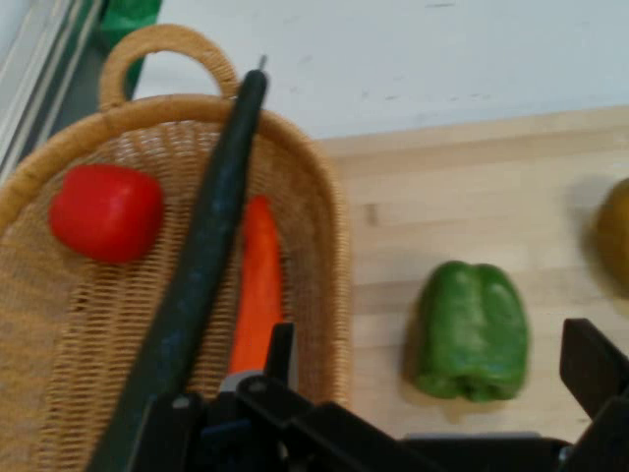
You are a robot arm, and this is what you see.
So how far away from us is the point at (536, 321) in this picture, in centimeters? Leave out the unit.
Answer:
41.5
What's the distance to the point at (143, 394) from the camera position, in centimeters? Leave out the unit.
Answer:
34.0
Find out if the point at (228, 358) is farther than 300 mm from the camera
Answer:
Yes.
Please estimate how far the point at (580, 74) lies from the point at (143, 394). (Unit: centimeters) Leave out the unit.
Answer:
45.0
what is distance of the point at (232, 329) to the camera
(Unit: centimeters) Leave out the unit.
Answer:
42.3
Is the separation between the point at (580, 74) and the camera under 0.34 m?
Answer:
No.
